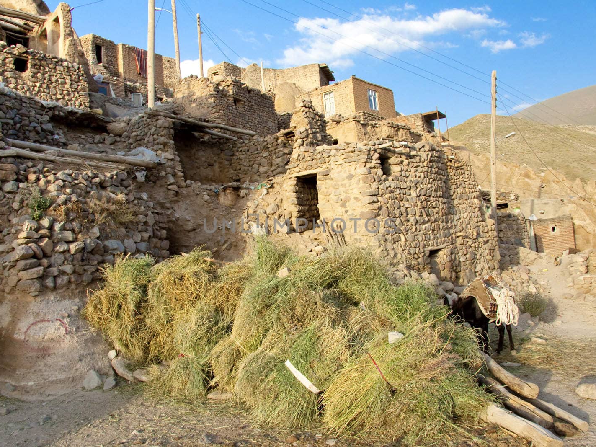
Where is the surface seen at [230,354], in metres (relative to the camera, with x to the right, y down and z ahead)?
(-0.79, 1.52, 4.76)

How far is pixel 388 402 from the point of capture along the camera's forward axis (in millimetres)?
3823

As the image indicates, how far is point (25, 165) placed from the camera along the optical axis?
244 inches

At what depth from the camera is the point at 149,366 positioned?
5.30 metres

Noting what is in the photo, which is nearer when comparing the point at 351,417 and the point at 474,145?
the point at 351,417

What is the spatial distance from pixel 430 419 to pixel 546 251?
17.5 m

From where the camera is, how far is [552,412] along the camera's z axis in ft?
13.8

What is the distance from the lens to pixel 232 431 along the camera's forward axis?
387cm

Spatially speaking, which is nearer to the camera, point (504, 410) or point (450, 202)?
point (504, 410)

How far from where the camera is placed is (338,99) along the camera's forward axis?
74.4 ft

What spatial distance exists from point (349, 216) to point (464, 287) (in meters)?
3.39

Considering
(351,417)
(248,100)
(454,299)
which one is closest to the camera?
(351,417)

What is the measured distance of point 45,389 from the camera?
478cm

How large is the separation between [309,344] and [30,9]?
21.4 meters

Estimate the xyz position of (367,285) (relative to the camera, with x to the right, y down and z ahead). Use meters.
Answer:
(0.93, 0.83, 5.45)

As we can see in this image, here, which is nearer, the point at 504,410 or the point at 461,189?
the point at 504,410

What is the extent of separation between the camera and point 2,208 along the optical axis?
18.8 ft

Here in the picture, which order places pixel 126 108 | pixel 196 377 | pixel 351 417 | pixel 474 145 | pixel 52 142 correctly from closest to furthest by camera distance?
pixel 351 417, pixel 196 377, pixel 52 142, pixel 126 108, pixel 474 145

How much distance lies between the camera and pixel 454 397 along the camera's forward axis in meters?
3.88

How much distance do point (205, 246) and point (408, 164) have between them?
4.79m

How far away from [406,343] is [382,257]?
2.76 m

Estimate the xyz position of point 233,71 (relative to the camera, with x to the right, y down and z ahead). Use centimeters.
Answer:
(-440, -1037, 2802)

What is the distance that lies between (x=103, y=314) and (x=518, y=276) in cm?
1073
